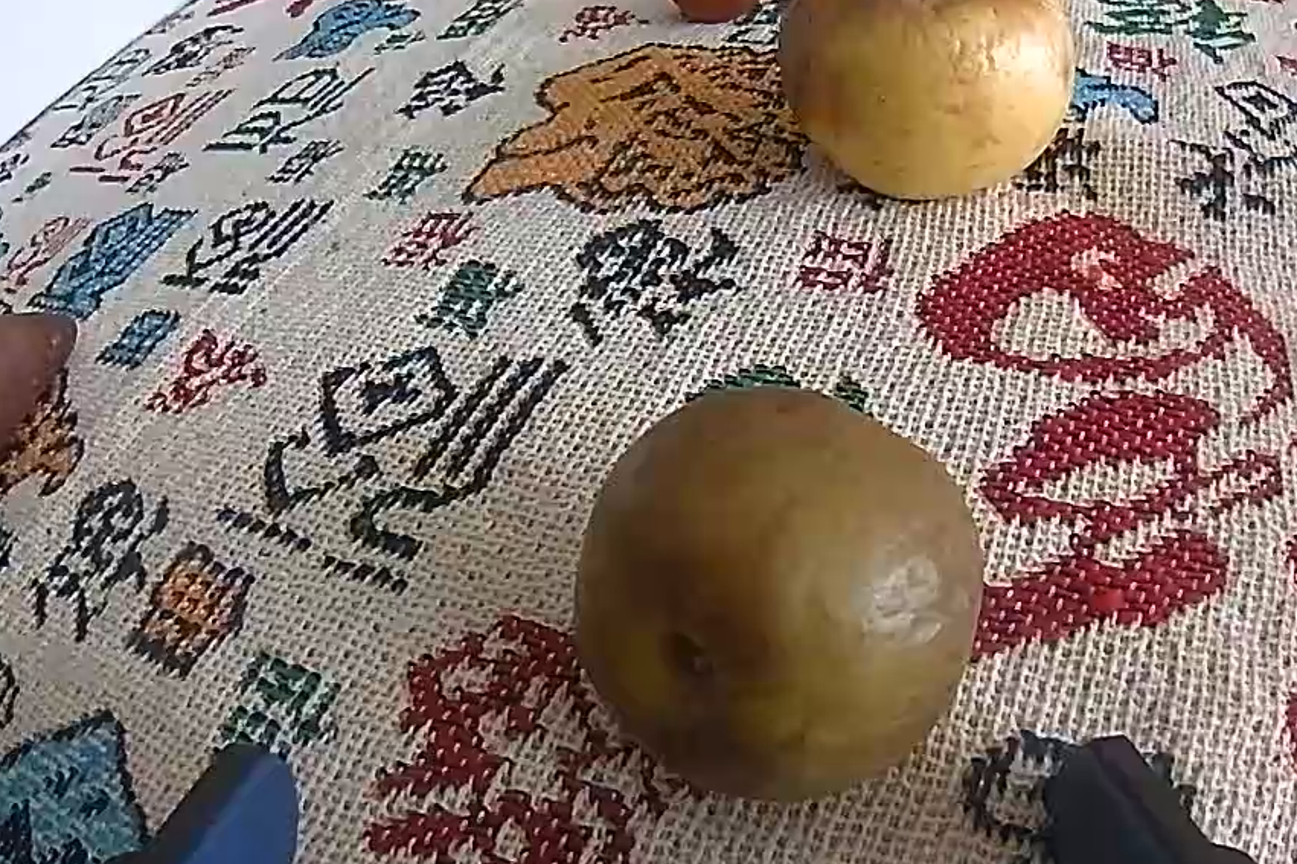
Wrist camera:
Query: Tell me how wide the yellow-brown round fruit seen at (776, 569) is. Reply in plain English.
Result: Approximately 45 mm.
Query: So how far away from us is the yellow-brown round fruit seen at (776, 569) in this picture? Reply in plain English.
Result: It's 94 mm away.
